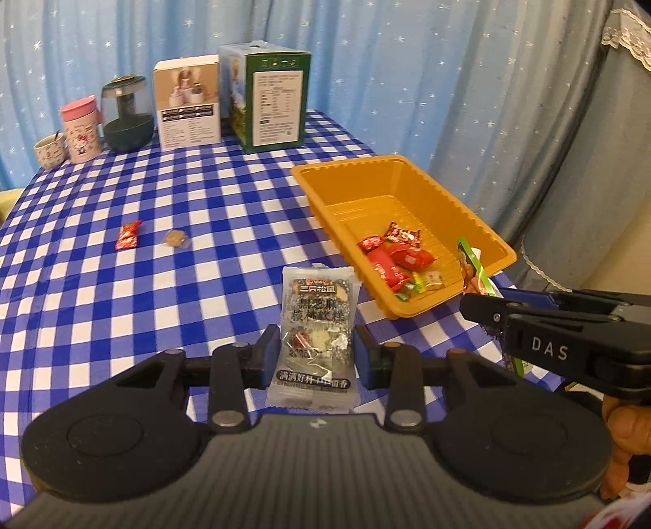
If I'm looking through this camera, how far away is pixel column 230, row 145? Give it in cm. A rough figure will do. 59
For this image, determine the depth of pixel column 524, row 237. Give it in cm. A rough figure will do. 114
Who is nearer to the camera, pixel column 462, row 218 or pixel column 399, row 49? pixel column 462, row 218
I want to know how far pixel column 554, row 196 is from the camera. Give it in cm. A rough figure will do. 93
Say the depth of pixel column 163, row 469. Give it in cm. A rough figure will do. 4
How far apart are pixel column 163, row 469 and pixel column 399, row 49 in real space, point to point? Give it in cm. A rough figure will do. 100
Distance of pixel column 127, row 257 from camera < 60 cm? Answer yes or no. Yes.
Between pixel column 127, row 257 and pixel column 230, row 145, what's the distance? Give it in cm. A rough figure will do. 35
